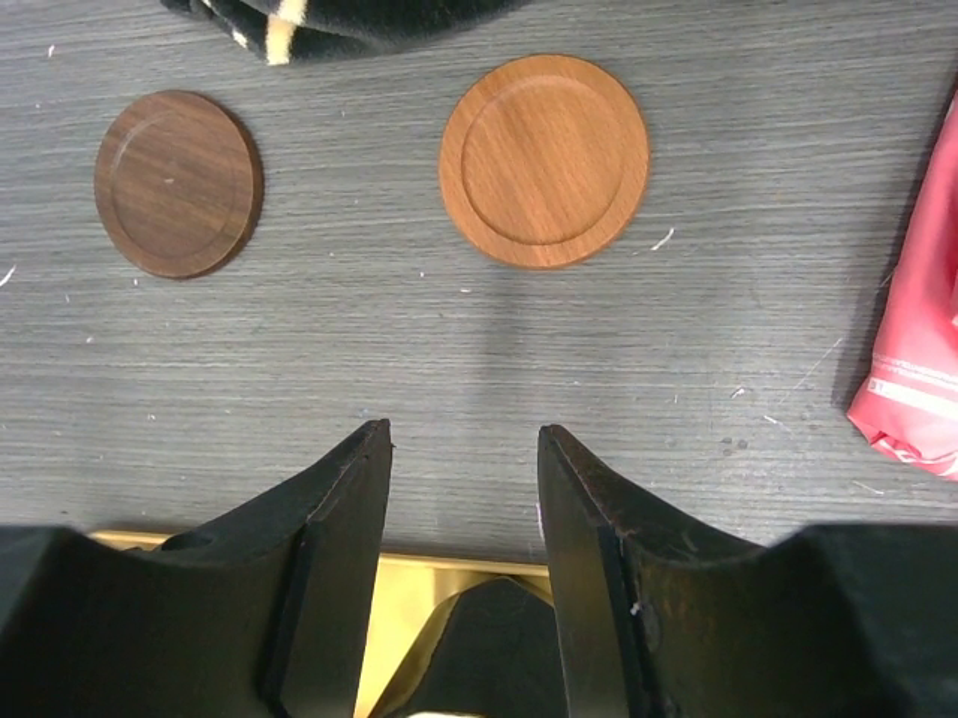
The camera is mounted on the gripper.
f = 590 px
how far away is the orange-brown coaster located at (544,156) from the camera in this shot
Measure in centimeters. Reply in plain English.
In this image, the depth of the orange-brown coaster located at (544,156) is roughly 25.0 centimetres.

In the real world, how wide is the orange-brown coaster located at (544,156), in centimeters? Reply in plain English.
A gripper closing on the orange-brown coaster located at (544,156) needs an opening of about 8.8 centimetres.

